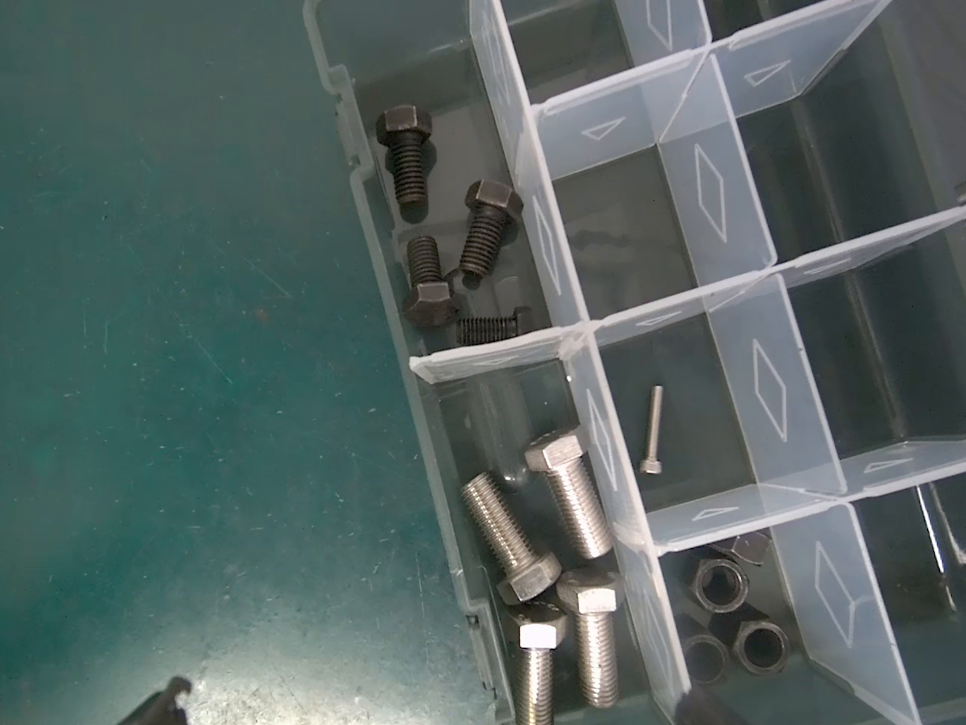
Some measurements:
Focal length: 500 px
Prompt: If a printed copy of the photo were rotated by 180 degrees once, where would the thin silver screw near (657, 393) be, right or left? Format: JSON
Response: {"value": "left"}

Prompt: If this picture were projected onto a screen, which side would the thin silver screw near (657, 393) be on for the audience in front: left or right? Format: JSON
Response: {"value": "right"}

